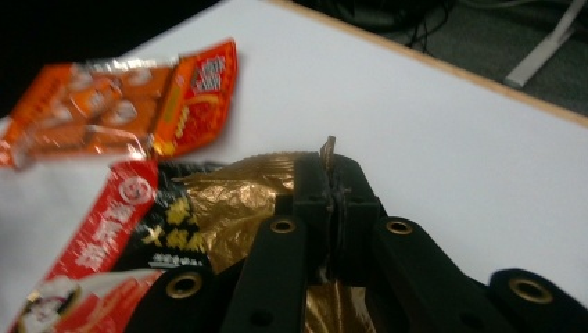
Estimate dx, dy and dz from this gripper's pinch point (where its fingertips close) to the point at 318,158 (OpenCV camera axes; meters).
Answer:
(0.001, -0.009, 0.009)

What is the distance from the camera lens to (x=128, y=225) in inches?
10.02

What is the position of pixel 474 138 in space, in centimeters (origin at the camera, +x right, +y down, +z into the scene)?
(18.1, -2.8, 29.8)

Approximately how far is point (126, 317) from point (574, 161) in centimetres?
38.8

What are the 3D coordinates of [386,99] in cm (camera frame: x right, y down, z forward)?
(10.6, -7.6, 34.2)

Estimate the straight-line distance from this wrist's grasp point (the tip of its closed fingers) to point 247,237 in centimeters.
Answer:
3.4

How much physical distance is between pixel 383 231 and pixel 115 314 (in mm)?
208

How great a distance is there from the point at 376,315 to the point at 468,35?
171.3 cm

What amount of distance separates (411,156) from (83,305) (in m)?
0.294

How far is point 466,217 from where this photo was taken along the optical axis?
252 millimetres

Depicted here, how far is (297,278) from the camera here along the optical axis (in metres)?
0.057

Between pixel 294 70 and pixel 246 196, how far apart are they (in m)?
0.296

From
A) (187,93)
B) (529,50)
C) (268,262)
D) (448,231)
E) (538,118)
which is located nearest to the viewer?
(268,262)

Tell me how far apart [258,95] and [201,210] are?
0.842ft

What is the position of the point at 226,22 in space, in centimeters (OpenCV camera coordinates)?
(-10.6, -22.7, 47.7)

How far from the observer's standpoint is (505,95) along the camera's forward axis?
0.330 metres

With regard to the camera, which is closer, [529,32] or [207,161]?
[207,161]

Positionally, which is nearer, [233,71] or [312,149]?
[312,149]

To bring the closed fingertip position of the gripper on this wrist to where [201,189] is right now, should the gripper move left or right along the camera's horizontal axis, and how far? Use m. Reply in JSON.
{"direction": "left", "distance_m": 0.051}

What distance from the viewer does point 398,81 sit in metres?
0.358

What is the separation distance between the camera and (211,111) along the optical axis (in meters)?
0.339

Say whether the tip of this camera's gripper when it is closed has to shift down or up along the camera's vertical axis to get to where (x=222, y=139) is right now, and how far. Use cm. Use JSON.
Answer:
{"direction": "up", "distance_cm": 3.6}

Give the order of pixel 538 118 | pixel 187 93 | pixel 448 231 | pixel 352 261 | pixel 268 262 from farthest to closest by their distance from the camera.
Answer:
pixel 187 93 > pixel 538 118 > pixel 448 231 > pixel 352 261 > pixel 268 262

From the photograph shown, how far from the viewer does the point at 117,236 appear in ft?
0.812

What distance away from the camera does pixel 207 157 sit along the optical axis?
31.8cm

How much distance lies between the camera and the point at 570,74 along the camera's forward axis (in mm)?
1208

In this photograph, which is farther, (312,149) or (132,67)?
(132,67)
